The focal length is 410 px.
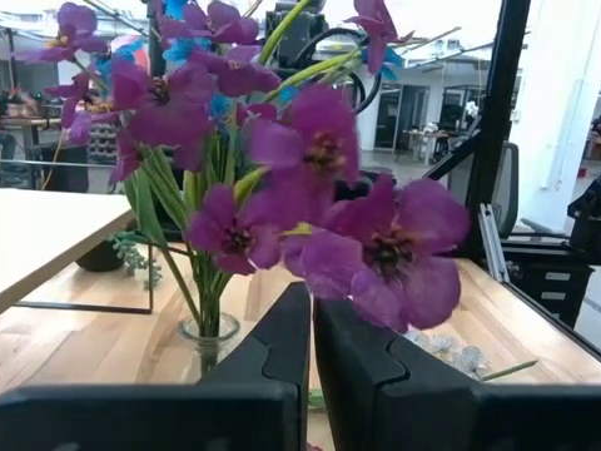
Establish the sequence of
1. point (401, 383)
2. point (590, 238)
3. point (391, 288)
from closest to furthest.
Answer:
point (401, 383) → point (391, 288) → point (590, 238)

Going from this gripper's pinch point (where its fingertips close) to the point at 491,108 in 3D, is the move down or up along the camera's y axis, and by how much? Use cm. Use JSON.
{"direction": "up", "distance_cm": 21.4}

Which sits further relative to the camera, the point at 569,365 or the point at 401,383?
the point at 569,365

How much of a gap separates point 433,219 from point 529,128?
3993 millimetres

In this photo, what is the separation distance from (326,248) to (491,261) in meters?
0.700

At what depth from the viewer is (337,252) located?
0.297 feet

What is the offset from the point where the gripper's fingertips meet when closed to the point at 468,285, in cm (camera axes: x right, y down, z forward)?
(25.9, 7.3, 54.0)

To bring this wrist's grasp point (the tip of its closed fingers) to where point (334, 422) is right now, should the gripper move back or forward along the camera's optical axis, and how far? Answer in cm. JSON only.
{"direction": "back", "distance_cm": 2.7}

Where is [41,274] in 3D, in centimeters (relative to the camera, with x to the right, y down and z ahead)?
(-16.5, 3.1, 24.7)

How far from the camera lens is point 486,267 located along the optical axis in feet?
2.398

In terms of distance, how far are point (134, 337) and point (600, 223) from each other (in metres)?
0.818

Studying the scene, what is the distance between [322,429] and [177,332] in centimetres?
19.8

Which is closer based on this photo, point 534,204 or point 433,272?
point 433,272

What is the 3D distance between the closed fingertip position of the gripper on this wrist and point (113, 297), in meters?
0.470

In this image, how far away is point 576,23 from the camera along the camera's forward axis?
128.70 inches

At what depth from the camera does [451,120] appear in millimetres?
3833

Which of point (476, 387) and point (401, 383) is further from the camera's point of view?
point (401, 383)

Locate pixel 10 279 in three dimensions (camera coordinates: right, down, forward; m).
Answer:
(-0.170, 0.032, 0.225)

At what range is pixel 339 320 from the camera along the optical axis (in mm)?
82

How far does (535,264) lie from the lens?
78.3cm

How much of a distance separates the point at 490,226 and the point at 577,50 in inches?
136.12

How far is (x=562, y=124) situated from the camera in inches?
136.83

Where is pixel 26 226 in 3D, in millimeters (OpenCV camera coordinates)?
(-226, 0, 318)

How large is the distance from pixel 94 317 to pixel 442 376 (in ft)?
1.571

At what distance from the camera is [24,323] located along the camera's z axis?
1.407 feet

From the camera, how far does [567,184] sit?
3560 mm

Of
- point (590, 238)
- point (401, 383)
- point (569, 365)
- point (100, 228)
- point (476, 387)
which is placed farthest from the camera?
point (590, 238)
